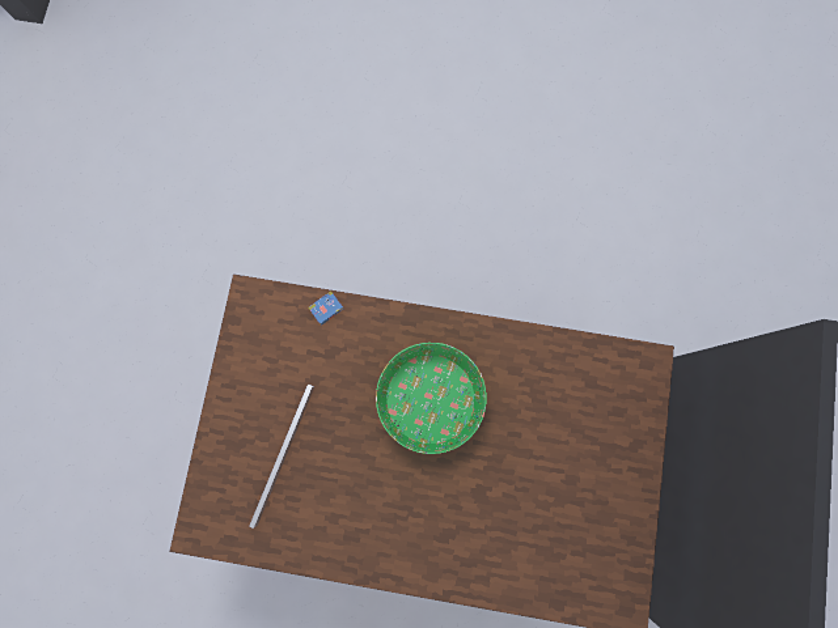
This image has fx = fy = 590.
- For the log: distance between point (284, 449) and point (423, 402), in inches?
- 10 inches
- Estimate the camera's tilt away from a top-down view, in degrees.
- 10 deg
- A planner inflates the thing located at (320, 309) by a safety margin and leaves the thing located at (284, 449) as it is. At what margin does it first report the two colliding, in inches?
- 5 inches
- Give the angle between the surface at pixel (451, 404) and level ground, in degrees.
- 0 deg
